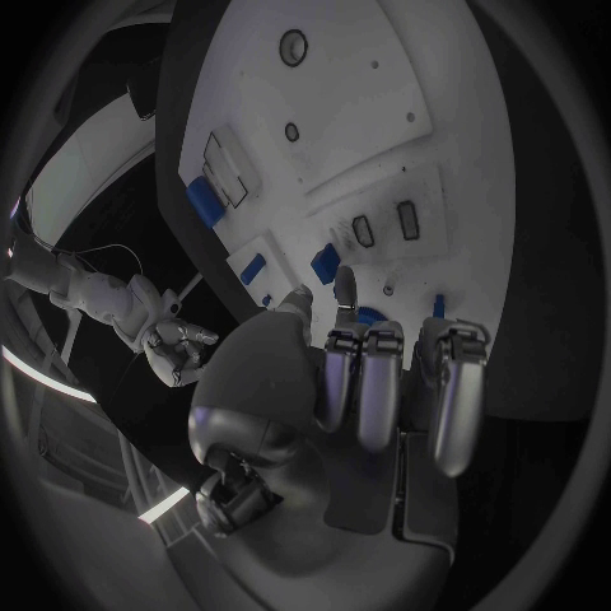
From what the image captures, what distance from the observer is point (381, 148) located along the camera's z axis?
83 mm

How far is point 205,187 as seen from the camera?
0.647 ft

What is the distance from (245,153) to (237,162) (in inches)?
0.52

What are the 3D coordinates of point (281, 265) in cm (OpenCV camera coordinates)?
(-3.5, -4.4, 22.4)

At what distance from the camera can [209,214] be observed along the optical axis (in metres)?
0.21

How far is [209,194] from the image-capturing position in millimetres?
202

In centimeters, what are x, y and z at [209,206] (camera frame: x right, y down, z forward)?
(-13.9, -11.3, 20.6)

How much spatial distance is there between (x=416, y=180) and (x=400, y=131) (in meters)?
0.03

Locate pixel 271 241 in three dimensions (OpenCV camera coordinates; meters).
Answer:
(-0.047, -0.067, 0.210)

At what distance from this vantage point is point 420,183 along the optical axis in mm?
82

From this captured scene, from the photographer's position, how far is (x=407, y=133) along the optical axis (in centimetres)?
6.9

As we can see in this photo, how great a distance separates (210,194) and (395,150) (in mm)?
232

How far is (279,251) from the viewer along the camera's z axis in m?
0.22

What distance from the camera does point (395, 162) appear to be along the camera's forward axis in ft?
0.30

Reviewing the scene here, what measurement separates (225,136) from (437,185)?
188 mm

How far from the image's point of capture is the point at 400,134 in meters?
0.07

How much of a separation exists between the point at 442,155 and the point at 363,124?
5.0 cm
